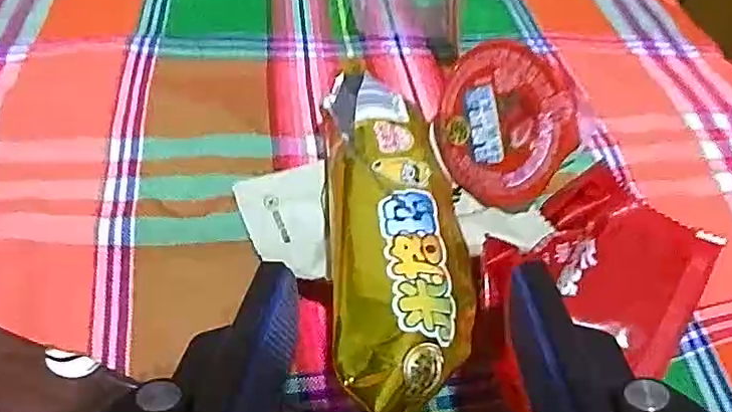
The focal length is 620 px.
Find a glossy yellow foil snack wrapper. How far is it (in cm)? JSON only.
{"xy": [401, 269], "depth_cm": 12.8}
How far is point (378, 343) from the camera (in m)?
0.116
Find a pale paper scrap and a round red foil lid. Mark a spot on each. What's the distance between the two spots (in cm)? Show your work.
Pale paper scrap: at (285, 219), depth ≈ 16.9 cm
Round red foil lid: at (506, 124), depth ≈ 17.1 cm
Offset across the image ≈ 6.7 cm
Depth offset = 17.1 − 16.9 = 0.2 cm
Distance = √(offset across the image² + depth offset²) = √(6.7² + 0.2²) = 6.7 cm
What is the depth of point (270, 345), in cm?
9.7
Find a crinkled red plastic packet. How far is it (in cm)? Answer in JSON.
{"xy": [627, 279], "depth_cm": 17.4}
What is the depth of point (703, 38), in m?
0.299
